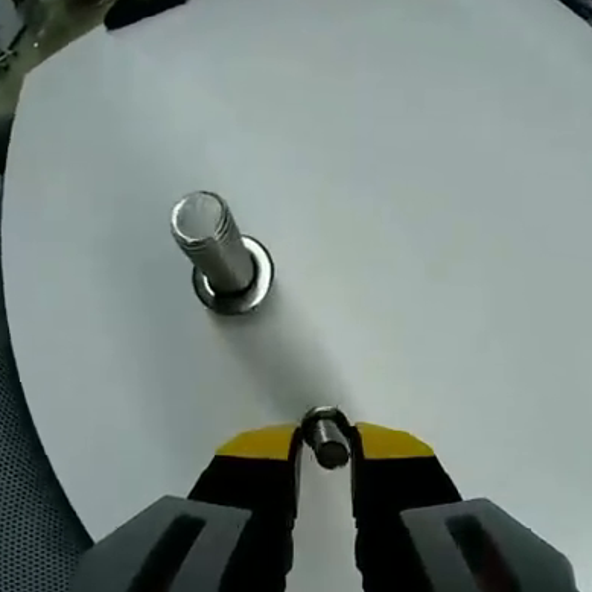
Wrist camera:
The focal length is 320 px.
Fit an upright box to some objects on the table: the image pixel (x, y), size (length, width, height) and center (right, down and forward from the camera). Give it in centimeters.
1. silver metal bolt: [233, 273], [3.5, 2.7, 6.8], [-2.6, -1.1, 12.3] cm

